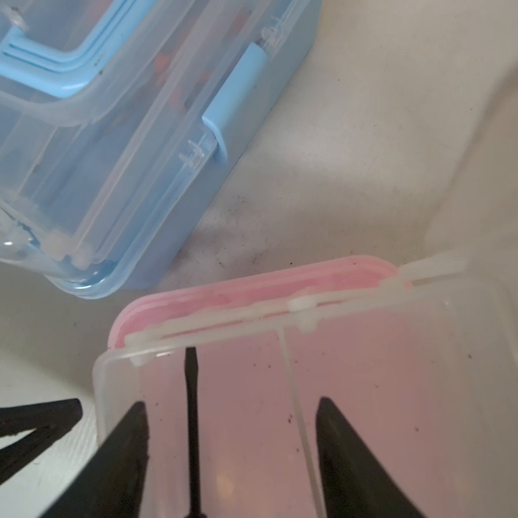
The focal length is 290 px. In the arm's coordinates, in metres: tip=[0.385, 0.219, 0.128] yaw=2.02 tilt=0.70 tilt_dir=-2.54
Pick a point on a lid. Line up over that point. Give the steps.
Lid: pixel (34, 106)
Spot straight below the gripper: (241, 372)
Gap right in the image ≈ -0.076 m
Gap up in the image ≈ 0.108 m
Image right, in the arm's axes = (cos(yaw), sin(yaw)) = (cos(2.02), sin(2.02)) = (-0.434, 0.901)
Image up, in the arm's axes = (-sin(yaw), cos(yaw)) = (-0.901, -0.434)
Move = gap right × image right + gap up × image up = -0.076 × (-0.434, 0.901) + 0.108 × (-0.901, -0.434) = (-0.064, -0.115) m
Target = tip + move = (0.385, 0.219) + (-0.064, -0.115) = (0.321, 0.104) m
Length of the move = √((-0.064)² + (-0.115)²) = 0.132 m
Lined up already (within 0.02 m)? 0.132 ≥ 0.02, so no
